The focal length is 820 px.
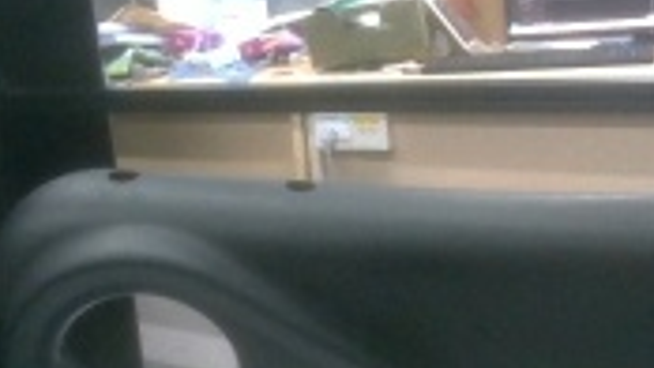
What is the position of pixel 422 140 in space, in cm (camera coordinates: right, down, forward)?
(18.9, -8.4, 165.2)

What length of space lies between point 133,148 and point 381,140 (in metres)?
0.638

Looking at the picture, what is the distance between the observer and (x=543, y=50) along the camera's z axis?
171.7cm

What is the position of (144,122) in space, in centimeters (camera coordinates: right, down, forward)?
(-43.1, -14.5, 192.1)

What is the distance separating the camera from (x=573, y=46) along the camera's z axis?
1735mm

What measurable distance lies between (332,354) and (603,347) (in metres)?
0.027

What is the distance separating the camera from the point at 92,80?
1430 millimetres

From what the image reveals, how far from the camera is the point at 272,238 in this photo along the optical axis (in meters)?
0.079

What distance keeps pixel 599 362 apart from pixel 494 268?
0.015m

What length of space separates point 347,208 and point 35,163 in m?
1.536

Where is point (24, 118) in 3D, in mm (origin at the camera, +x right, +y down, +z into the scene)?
(-559, -121, 1488)

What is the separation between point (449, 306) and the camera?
7.9 centimetres

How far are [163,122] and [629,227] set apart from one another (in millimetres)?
1869

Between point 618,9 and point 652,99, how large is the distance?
574 mm

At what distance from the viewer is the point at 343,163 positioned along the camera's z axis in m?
1.733

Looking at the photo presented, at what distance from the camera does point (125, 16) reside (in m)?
2.149

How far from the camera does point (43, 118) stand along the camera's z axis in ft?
4.833

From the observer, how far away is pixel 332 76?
1.575 metres
